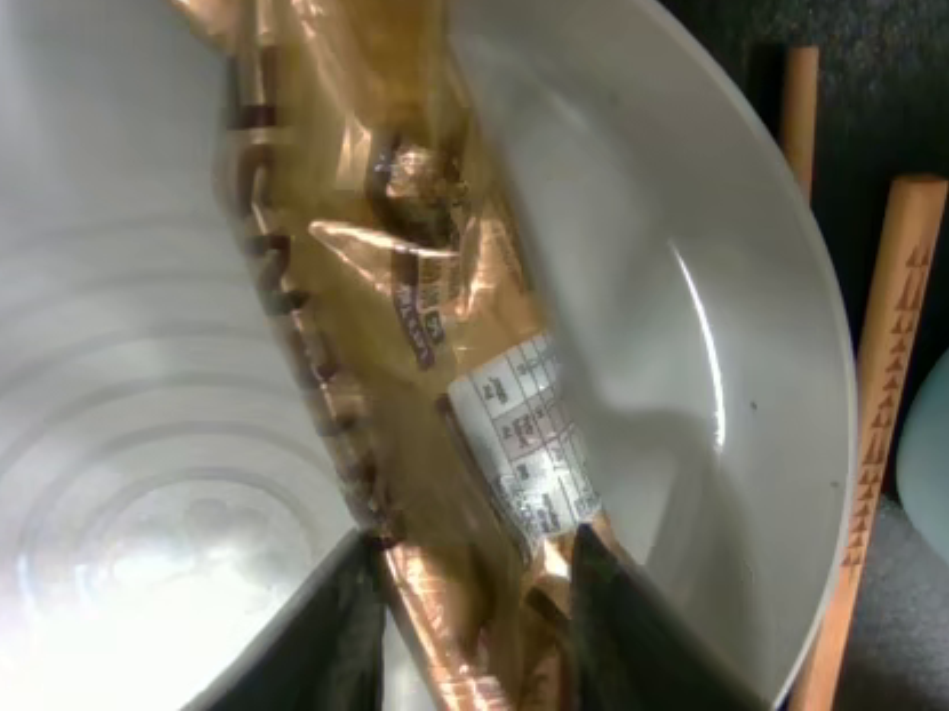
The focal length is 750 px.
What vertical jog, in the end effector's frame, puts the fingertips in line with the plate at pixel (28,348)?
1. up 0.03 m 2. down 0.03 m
1
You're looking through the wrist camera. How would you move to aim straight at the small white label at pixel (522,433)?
Right 0.01 m, then up 0.02 m
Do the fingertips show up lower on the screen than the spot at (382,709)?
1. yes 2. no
2
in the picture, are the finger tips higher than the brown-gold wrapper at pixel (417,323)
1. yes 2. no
2
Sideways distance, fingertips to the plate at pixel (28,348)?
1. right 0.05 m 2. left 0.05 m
2
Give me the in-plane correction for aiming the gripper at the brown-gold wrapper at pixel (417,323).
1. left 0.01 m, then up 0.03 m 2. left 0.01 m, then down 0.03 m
1
